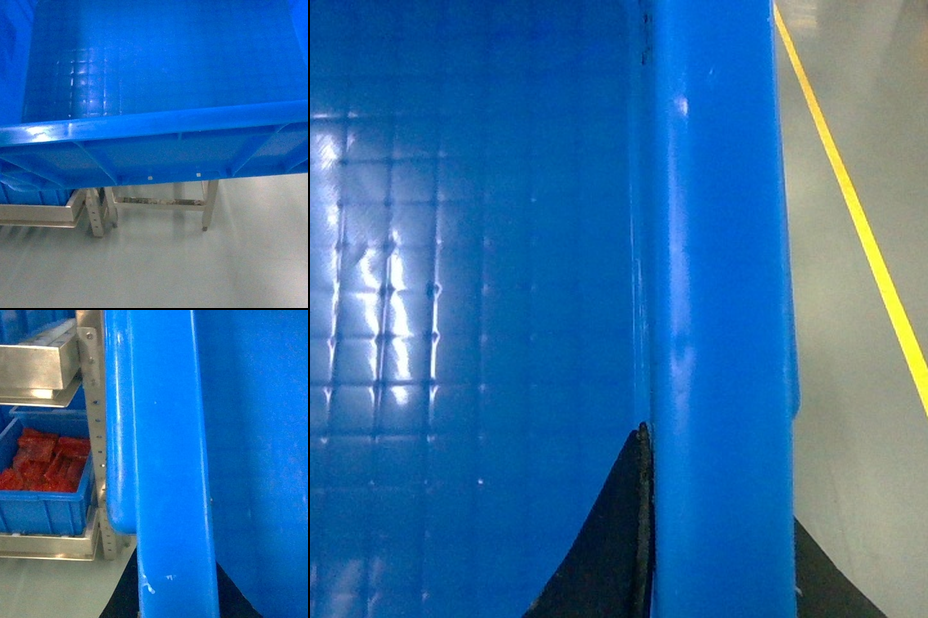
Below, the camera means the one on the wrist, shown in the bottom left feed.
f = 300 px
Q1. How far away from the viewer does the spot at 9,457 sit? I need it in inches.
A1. roughly 39 in

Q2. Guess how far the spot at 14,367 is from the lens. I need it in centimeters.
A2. roughly 49 cm

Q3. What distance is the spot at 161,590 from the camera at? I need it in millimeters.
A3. roughly 60 mm

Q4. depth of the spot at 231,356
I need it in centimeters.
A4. roughly 24 cm

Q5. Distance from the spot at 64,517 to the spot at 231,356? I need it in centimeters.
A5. roughly 71 cm

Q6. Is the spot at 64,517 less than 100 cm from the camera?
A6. yes

